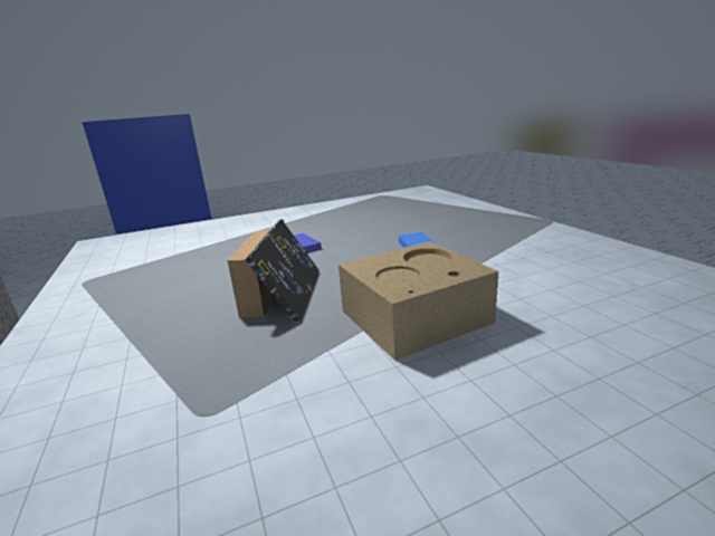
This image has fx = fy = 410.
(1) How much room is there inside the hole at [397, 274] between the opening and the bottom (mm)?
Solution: 4
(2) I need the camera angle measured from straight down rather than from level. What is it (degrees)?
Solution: 68
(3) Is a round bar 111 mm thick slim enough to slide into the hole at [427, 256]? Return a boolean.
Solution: false
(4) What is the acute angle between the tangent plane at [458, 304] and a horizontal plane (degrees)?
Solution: 90
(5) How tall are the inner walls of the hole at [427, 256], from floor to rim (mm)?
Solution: 7
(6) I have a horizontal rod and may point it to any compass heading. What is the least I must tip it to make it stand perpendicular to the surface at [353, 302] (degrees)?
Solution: 0
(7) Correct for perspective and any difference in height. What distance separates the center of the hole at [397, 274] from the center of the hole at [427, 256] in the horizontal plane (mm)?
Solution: 58
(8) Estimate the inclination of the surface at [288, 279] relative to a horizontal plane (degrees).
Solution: 60
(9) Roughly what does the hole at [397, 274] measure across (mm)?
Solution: 46
